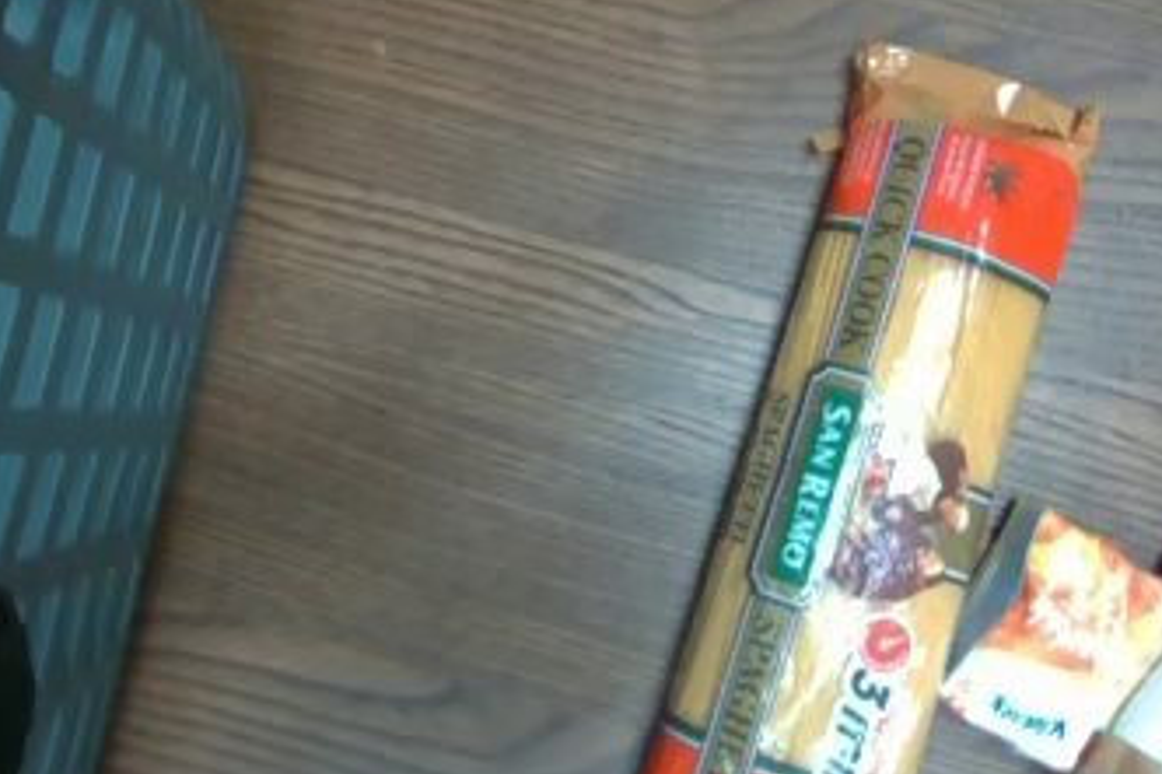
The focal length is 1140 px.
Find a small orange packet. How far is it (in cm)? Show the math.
Position in the image: (1065, 625)
Opposite edges: (998, 735), (1108, 539)
Span in pixels = √((1108 − 998)² + (735 − 539)²) = 225 px
True span ≈ 7.4 cm
Depth = focal length × true span ÷ span in pixels = 1140 × 7.4 ÷ 225 = 37.5 cm
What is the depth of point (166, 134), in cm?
32.7
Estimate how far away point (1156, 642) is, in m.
0.373
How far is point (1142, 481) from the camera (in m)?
0.410
